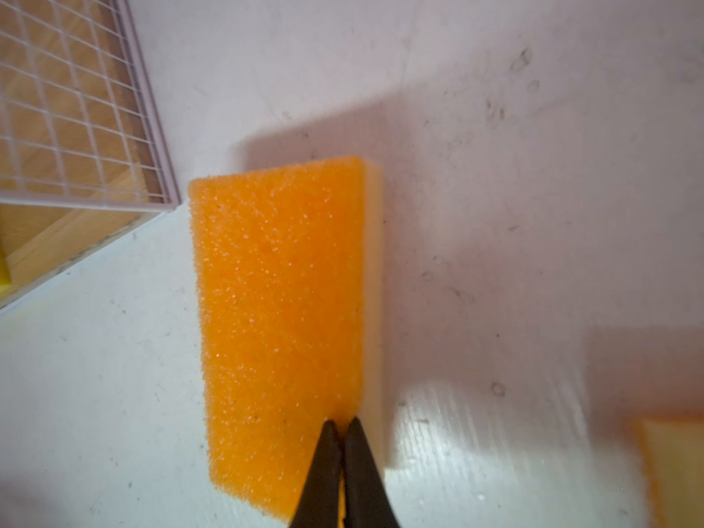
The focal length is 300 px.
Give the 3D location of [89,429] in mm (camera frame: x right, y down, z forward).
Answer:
(-177, 104, 192)

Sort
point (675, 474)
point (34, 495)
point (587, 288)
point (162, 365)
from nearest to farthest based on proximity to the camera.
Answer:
point (675, 474), point (587, 288), point (162, 365), point (34, 495)

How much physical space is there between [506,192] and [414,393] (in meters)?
0.073

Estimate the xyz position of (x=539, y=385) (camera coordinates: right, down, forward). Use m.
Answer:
(0.060, 0.036, 0.099)

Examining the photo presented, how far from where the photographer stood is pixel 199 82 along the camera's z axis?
0.134m

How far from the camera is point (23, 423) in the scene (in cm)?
22.5

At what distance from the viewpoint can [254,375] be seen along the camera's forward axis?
4.07 inches

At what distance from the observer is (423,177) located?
10.5 cm

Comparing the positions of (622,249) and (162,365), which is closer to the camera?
(622,249)

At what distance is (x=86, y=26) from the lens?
5.43 inches

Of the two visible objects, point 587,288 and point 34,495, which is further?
point 34,495

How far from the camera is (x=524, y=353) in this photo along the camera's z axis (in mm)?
100

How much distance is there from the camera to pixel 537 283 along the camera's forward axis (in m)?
0.097

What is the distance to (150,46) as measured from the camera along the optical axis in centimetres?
14.2

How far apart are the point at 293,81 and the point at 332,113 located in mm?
22

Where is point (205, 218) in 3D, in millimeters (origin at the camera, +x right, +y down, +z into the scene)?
(-53, -15, 105)

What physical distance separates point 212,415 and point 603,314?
0.135m

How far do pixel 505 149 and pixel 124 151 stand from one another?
0.152 meters

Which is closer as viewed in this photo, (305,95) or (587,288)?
(587,288)

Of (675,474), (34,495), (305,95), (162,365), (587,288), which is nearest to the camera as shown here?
(675,474)

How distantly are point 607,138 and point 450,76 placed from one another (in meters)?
0.048

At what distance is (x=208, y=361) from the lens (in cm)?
11.1

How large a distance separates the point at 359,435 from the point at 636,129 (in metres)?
0.109
